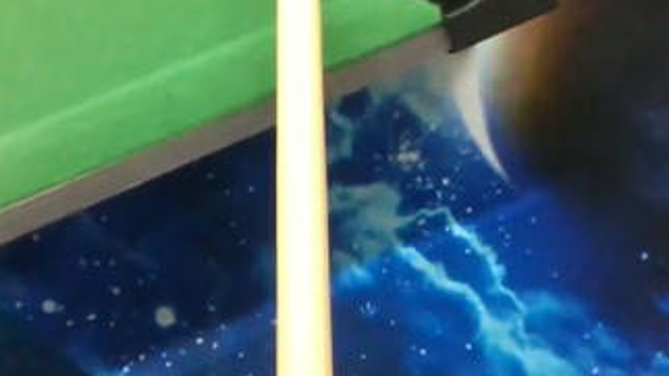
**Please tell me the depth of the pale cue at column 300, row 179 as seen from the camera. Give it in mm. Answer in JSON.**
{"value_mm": 186}

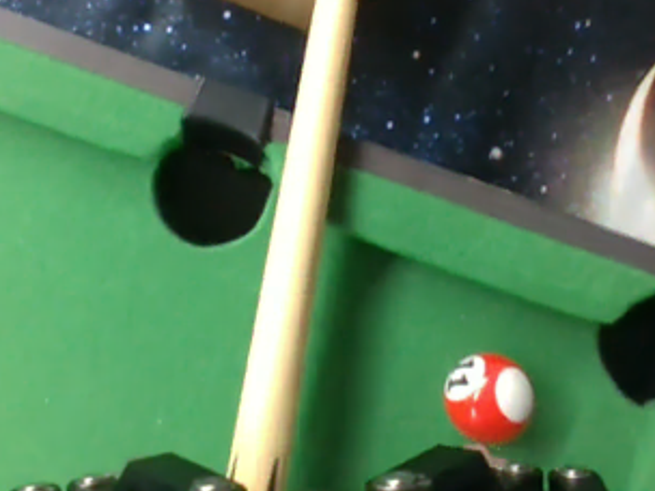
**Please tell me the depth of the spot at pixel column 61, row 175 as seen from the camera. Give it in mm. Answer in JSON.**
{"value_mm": 292}

